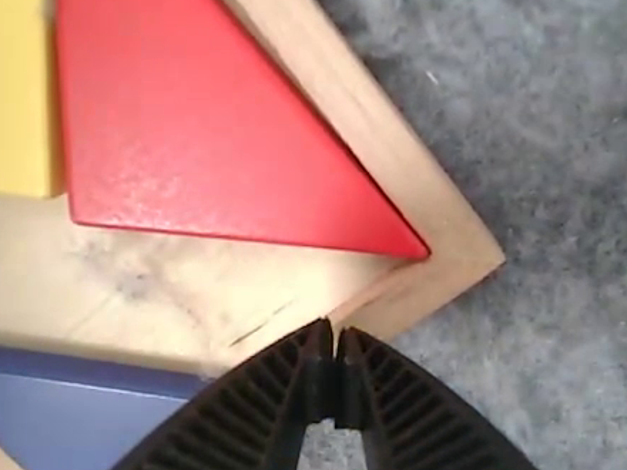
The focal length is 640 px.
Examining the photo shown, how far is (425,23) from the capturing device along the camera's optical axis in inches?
4.61

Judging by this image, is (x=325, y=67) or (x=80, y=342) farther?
(x=80, y=342)

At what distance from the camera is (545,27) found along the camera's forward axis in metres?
0.11

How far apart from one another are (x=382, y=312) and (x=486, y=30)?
0.190ft

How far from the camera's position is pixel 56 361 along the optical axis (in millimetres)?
149

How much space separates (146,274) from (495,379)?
0.08 metres

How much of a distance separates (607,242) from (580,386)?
3.3 centimetres

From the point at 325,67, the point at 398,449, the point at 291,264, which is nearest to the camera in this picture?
the point at 398,449

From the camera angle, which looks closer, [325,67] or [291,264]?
[325,67]

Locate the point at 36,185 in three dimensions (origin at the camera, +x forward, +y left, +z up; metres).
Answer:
(0.126, 0.051, 0.009)

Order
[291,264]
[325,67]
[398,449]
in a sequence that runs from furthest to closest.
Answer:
[291,264] → [325,67] → [398,449]

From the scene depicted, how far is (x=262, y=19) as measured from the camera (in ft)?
0.37

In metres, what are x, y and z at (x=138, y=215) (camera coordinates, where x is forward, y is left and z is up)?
(0.125, 0.032, 0.004)

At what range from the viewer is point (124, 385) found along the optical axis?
0.474 feet

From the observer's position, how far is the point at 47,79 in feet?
0.40

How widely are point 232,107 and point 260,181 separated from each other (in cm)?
1.4

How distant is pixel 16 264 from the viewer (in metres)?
0.14

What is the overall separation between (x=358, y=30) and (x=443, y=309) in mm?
59

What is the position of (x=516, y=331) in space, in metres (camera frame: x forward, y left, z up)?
(0.132, -0.043, -0.020)

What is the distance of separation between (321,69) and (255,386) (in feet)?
0.18

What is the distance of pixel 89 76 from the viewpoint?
11.8 cm

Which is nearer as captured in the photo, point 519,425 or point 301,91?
point 301,91

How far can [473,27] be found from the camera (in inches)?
4.57
